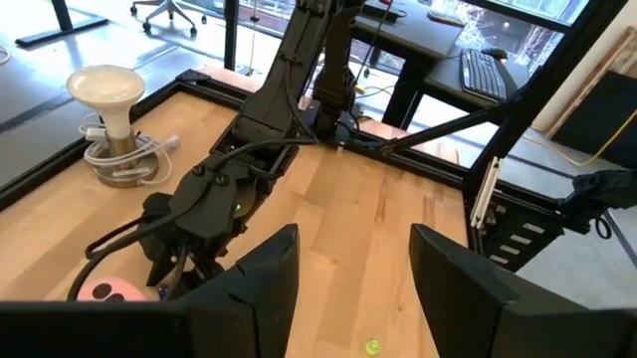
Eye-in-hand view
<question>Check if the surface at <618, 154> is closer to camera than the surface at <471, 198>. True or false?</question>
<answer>False</answer>
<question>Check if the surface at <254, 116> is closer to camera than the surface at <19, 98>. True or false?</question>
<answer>True</answer>
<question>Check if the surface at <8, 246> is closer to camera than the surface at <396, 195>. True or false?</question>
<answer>True</answer>
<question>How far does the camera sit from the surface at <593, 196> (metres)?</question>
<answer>The distance from the camera to the surface at <593, 196> is 0.685 m.</answer>
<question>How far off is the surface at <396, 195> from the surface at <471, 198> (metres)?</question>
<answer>The direct distance between the surface at <471, 198> and the surface at <396, 195> works out to 0.194 m.</answer>
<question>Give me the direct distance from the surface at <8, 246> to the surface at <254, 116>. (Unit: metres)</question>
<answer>The segment joining the surface at <8, 246> and the surface at <254, 116> has a length of 0.377 m.</answer>
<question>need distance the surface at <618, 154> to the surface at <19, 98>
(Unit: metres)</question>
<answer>distance from the surface at <618, 154> to the surface at <19, 98> is roughly 5.201 m</answer>
